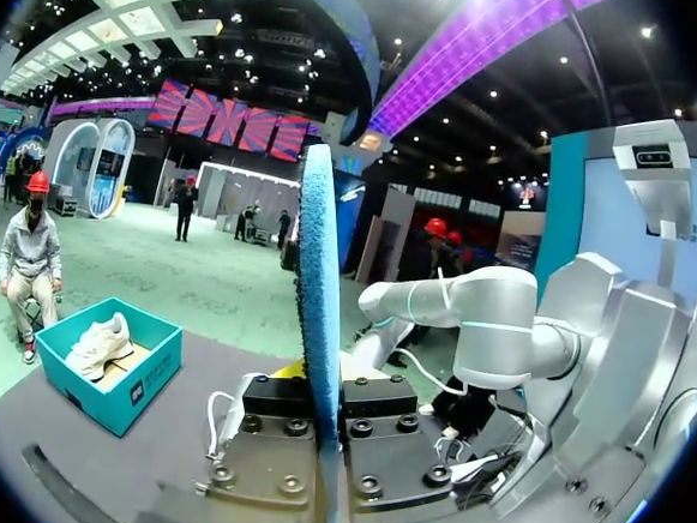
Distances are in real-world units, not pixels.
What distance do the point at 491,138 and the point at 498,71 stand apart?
2.163 metres

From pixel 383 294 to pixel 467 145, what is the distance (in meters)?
6.592

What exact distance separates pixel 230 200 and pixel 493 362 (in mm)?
7536

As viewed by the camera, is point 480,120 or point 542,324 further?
point 480,120

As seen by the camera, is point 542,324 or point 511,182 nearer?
point 542,324

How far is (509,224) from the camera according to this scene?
489.7 centimetres

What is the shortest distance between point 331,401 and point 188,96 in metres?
8.513

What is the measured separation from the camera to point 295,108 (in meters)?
6.227

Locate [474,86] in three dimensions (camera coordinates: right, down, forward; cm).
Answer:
(247.6, -338.0, 362.3)

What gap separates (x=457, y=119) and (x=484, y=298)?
607.0 centimetres

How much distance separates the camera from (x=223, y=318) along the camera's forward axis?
103.17 inches

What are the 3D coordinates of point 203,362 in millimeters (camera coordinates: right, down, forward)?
(-478, 337, 695)

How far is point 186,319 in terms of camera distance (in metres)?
2.242

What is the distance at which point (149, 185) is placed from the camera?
5547 millimetres

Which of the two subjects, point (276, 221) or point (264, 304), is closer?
point (264, 304)

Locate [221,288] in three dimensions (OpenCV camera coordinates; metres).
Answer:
(-1.903, 0.407, 3.463)

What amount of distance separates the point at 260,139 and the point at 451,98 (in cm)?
512.1

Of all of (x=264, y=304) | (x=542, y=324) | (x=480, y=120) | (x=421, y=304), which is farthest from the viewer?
(x=480, y=120)

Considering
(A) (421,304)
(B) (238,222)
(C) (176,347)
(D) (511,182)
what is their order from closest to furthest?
(A) (421,304)
(C) (176,347)
(D) (511,182)
(B) (238,222)

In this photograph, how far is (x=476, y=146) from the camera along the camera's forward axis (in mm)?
5479

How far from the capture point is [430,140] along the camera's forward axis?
6051 mm

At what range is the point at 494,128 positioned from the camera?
452.2 cm

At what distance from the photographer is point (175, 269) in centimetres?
343.3
